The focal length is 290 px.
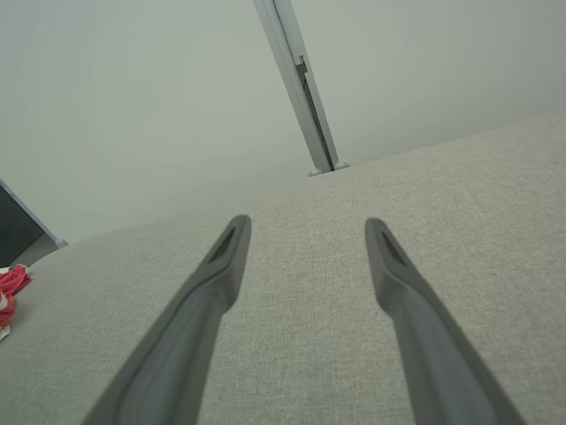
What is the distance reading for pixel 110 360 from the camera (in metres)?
0.267

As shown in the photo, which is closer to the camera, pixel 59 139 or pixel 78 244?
pixel 78 244

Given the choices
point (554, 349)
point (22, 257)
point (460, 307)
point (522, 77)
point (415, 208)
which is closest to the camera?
point (554, 349)

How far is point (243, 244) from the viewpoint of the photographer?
9.6cm

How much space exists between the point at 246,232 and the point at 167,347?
46mm

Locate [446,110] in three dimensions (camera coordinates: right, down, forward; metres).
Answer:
(0.355, -0.223, 0.588)

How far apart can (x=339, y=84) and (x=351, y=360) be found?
0.575 m

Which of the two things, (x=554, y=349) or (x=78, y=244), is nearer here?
(x=554, y=349)

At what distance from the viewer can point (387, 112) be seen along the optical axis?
61.9cm

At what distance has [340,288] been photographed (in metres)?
0.227

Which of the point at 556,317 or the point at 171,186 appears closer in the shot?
the point at 556,317

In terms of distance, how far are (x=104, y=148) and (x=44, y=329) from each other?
0.598 metres

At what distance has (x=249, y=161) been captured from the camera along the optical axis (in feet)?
2.483

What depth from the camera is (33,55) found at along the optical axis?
70.9 cm

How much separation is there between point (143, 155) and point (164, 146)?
7.5 cm

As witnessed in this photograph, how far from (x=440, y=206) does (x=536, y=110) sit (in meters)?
0.522

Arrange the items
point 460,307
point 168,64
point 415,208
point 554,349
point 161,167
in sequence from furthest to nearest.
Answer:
point 161,167 → point 168,64 → point 415,208 → point 460,307 → point 554,349

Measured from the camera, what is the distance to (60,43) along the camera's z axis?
2.237 ft

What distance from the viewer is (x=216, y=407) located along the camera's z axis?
0.193 metres

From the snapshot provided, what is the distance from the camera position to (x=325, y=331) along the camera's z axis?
0.669ft

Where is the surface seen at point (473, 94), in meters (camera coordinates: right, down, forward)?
(0.398, -0.248, 0.559)

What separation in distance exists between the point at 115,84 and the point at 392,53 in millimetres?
640

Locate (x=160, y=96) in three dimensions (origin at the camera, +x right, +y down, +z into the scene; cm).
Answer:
(-29.0, -27.7, 70.6)
